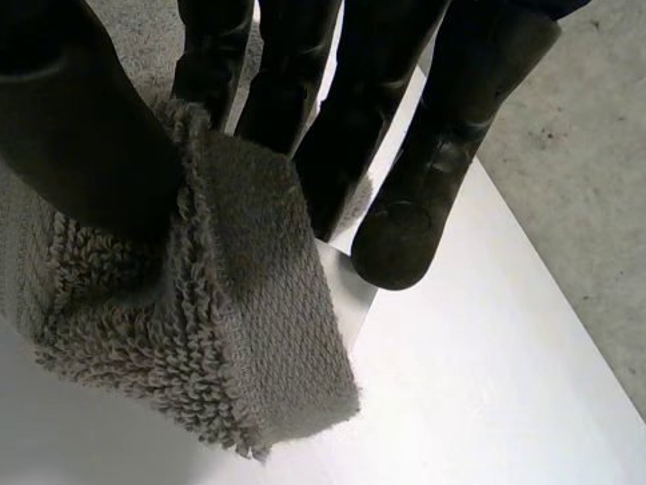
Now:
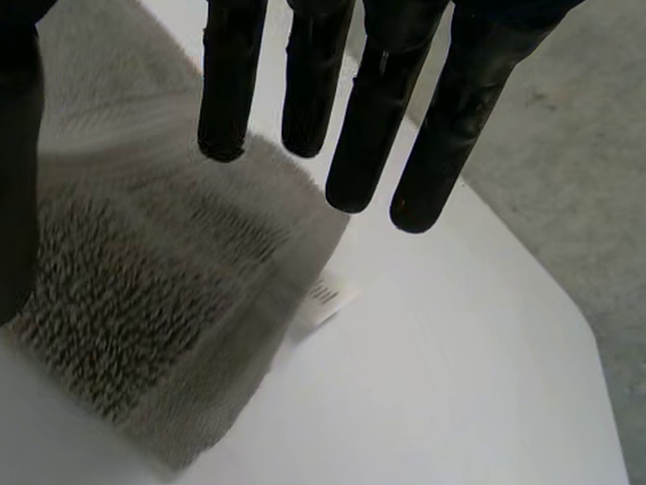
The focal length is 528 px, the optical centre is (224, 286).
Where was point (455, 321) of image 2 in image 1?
[557, 484]
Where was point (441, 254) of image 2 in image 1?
[553, 413]
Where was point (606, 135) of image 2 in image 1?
out of view
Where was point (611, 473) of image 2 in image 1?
out of view
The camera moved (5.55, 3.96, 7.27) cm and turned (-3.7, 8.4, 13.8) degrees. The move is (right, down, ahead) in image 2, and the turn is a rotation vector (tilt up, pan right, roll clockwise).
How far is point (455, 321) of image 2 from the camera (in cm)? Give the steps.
Match in image 1: (557, 484)
Lens distortion: small
Without the rotation = (557, 484) rotated by (3.7, -8.4, -13.8) degrees = (483, 365)
Shift in y = 365 - 321 = 44 px
Pixels from centre = 365 - 286 = 79 px
Depth = (focal length · move down - pixels from centre · move ahead) / shift = (528 · 3.96 - 79 · 7.27) / 44 = (2090.88 - 574.33) / 44 = 1516.55 / 44 = 34.5 cm
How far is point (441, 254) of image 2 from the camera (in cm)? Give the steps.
Match in image 1: (553, 413)
Lens distortion: small
Without the rotation = (553, 413) rotated by (3.7, -8.4, -13.8) degrees = (467, 303)
Shift in y = 303 - 254 = 49 px
Pixels from centre = 303 - 286 = 17 px
Depth = (focal length · move down - pixels from centre · move ahead) / shift = (528 · 3.96 - 17 · 7.27) / 49 = (2090.88 - 123.59) / 49 = 1967.29 / 49 = 40.1 cm
